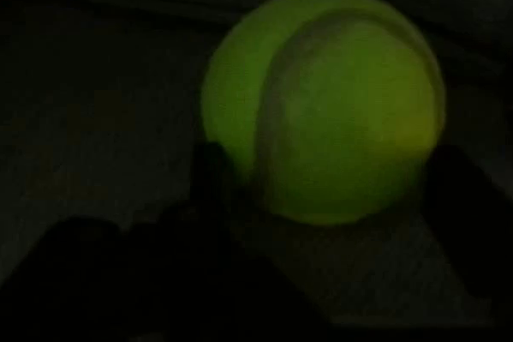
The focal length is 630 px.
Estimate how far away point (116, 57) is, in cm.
21.9
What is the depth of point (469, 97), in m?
0.21
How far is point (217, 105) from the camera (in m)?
0.16
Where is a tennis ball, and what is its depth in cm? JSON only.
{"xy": [324, 83], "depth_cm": 14.6}
